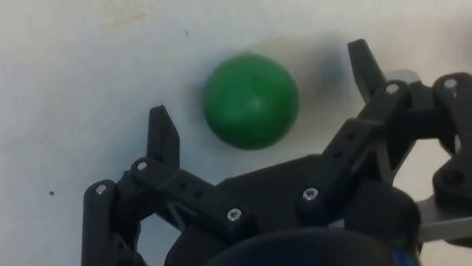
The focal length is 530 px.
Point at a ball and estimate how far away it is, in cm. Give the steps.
Location: (251, 100)
Endpoints: (209, 76), (291, 127)
Size in pixels = sqrt((291 - 209)^2 + (127 - 76)^2) = 97 px
Real size ≈ 4.3 cm
Depth = focal length * real size / size in pixels = 530 * 4.3 / 97 = 23.5 cm
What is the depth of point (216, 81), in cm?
23.5
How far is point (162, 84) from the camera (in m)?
0.265
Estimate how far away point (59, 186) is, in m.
0.304
